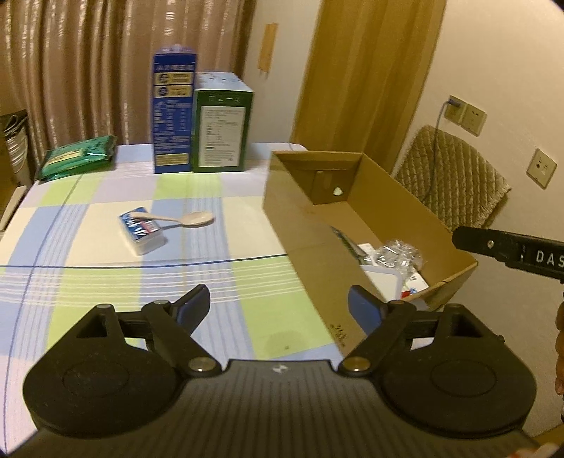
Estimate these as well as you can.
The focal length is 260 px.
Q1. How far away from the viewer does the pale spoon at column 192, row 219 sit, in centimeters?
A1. 46.7 cm

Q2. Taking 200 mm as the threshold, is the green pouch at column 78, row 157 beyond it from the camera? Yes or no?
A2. Yes

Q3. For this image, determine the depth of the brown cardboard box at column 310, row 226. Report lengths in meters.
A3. 0.353 m

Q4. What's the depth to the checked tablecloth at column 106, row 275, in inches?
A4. 13.2 in

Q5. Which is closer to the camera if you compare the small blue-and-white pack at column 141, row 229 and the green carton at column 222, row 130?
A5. The small blue-and-white pack

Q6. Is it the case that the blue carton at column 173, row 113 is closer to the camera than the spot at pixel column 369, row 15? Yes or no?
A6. Yes

